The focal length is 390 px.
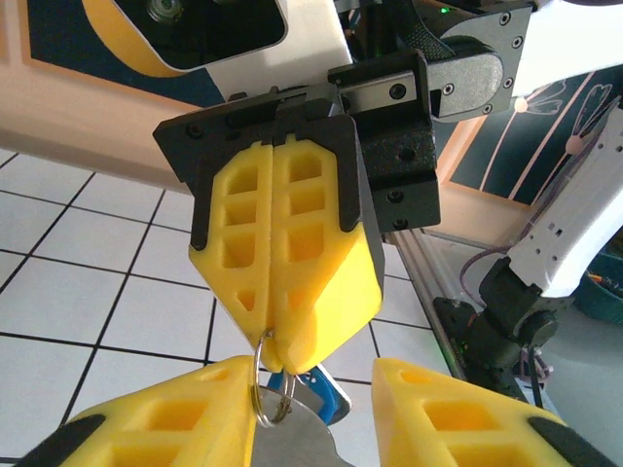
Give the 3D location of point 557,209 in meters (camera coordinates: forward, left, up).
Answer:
(0.411, -0.267, 0.028)

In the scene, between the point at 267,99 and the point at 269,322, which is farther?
the point at 267,99

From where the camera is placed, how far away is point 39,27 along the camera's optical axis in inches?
20.64

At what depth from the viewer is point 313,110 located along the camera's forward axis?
0.399 feet

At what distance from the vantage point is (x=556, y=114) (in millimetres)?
664

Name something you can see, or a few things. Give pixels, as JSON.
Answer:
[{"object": "keyring", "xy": [265, 381]}, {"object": "keys", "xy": [326, 399]}]

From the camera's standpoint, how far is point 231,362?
85mm

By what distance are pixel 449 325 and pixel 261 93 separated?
0.48 m

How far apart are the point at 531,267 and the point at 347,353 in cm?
23.1

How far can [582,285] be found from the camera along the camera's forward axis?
69.6 cm

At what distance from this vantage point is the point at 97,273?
0.42 meters

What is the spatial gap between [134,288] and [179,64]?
1.160 feet

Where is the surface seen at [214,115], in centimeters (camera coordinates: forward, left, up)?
(13.7, 3.4, 4.3)

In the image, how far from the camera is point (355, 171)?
10.6cm

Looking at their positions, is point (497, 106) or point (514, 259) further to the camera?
point (514, 259)

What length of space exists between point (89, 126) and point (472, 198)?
690 mm

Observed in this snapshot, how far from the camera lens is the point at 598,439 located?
1.592ft

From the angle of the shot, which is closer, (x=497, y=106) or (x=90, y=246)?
(x=497, y=106)
